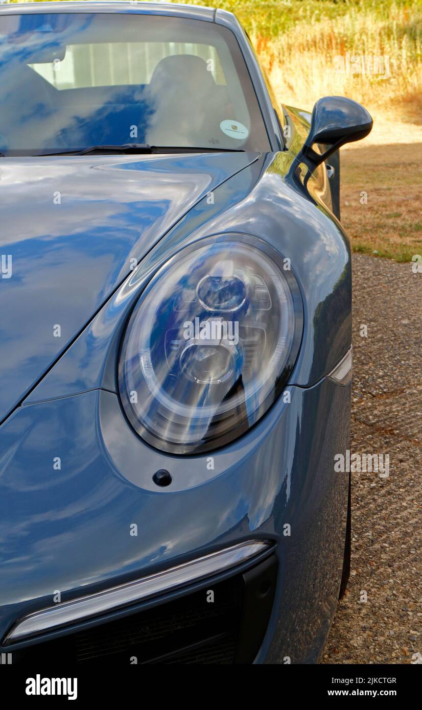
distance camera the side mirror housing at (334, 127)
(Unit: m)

I'd estimate 2.225 m.

